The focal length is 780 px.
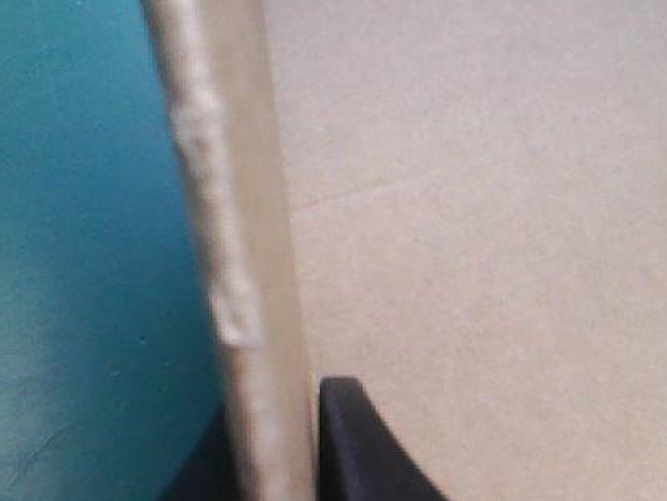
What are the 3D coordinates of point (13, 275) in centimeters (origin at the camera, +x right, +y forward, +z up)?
(-10.2, 24.6, -0.8)

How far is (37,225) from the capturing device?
0.809ft

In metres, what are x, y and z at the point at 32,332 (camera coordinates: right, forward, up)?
(-0.096, 0.248, -0.026)

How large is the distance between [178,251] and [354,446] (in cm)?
16.7

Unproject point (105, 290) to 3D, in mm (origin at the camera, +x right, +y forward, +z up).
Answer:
(-73, 249, -13)

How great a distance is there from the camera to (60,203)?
247mm

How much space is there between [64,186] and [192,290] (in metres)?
0.053

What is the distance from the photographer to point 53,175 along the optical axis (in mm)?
246

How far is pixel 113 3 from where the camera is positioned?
24.6 cm

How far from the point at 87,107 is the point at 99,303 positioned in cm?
6.3

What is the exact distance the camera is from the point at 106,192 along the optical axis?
248 millimetres

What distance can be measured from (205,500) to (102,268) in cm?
17.8

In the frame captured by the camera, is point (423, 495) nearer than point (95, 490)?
Yes

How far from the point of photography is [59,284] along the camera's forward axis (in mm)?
248

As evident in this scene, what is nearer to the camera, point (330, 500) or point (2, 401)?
point (330, 500)

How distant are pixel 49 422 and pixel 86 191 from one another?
0.075 m

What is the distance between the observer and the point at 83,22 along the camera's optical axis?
0.245m

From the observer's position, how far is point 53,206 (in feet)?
0.810

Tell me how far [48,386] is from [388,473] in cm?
18.8

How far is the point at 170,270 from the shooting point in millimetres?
251
